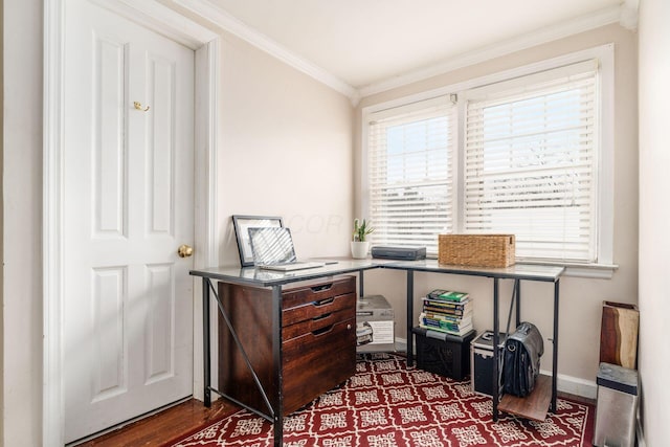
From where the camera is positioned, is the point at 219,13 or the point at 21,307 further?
the point at 219,13

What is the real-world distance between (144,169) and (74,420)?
1.31m

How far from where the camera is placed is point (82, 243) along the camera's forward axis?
1726mm

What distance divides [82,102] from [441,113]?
2417mm

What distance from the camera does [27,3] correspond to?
4.92 ft

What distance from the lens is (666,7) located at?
1.10 meters

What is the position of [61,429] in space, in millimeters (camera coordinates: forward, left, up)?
(1607, 1262, -951)

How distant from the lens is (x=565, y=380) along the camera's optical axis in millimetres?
2281

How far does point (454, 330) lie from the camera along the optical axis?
244 cm

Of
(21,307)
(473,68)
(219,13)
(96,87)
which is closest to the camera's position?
(21,307)

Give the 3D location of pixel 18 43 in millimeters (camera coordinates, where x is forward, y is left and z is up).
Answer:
(1482, 1346, 766)

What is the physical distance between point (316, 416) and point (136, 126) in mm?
1903

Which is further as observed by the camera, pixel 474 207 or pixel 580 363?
pixel 474 207

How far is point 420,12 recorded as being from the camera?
2.12 metres

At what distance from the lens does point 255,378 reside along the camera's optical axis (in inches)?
71.1

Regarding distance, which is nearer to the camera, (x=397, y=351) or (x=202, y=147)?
(x=202, y=147)

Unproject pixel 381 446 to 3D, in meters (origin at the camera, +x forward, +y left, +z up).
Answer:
(1.69, -0.23, -1.08)

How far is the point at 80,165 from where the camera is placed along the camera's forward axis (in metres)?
1.72

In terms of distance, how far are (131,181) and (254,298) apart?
94cm

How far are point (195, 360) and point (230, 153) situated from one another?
133 centimetres

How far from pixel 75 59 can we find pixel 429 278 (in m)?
2.66

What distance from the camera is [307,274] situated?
1802mm

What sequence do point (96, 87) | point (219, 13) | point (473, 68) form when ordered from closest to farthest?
point (96, 87), point (219, 13), point (473, 68)
